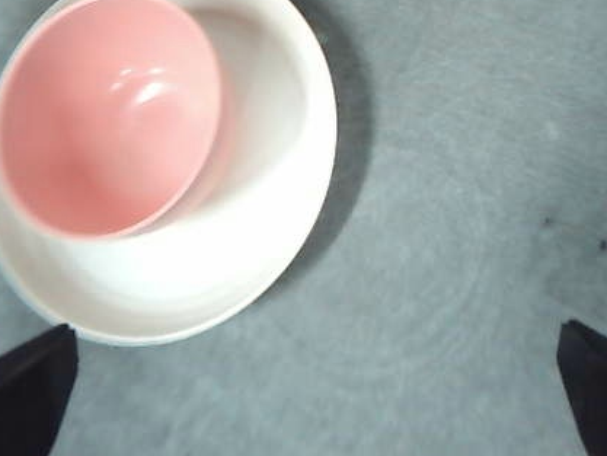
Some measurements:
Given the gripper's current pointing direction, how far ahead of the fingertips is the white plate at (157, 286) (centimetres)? Looks like 19.0cm.
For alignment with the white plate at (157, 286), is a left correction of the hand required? Yes.
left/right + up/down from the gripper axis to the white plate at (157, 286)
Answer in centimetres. The gripper should go 8.2cm left and 9.7cm down.
